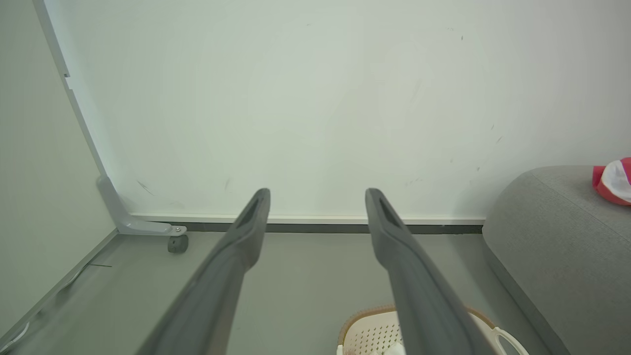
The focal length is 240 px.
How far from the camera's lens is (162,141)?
0.649m

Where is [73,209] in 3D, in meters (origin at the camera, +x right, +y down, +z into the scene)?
(-0.605, 0.056, 0.556)

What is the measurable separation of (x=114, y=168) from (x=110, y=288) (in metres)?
0.342

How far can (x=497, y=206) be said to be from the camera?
61.3 cm

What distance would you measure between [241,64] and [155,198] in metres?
0.503

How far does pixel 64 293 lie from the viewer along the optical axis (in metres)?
0.583

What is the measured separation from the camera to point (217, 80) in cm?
57.6

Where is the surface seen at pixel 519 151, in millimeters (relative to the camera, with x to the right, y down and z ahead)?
(594, -106, 676)

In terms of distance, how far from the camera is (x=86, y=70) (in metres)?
0.551

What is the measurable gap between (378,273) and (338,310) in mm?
165

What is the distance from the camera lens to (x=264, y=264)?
702mm

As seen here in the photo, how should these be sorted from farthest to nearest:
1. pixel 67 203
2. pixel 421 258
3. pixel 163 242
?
pixel 163 242 → pixel 67 203 → pixel 421 258

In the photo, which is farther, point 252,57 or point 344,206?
point 344,206

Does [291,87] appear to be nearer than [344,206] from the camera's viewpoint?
Yes

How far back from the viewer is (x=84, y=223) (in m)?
0.587

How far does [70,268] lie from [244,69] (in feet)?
2.148

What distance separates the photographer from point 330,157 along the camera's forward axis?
681mm

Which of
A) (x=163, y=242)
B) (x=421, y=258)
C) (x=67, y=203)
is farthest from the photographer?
(x=163, y=242)

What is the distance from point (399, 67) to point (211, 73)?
0.455 metres

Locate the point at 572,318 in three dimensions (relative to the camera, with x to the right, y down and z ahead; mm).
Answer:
(475, 245, 408)

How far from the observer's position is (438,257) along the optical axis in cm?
73.8

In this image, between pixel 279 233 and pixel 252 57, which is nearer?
pixel 252 57

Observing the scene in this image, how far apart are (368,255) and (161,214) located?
0.678m
